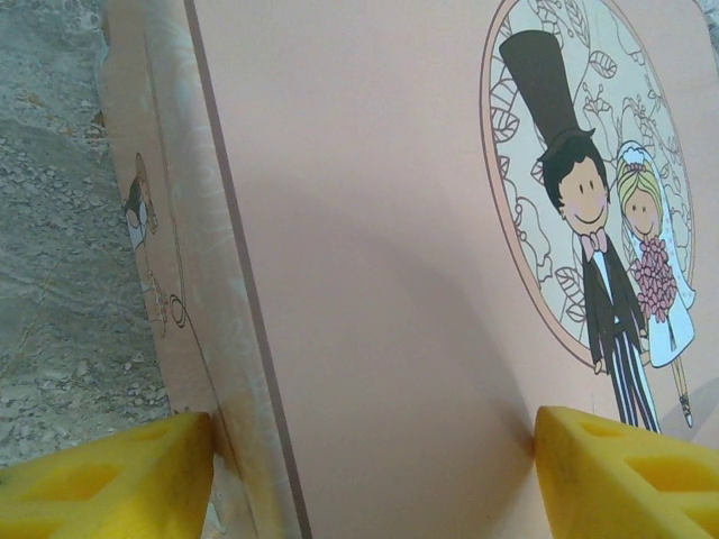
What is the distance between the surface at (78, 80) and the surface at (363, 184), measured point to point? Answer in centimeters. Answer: 10.6
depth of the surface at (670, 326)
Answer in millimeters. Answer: 147
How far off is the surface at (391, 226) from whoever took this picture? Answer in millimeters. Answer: 83
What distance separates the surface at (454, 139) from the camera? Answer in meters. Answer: 0.096
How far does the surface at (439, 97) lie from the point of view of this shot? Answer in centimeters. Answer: 9.5
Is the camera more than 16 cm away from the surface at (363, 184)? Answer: Nope.
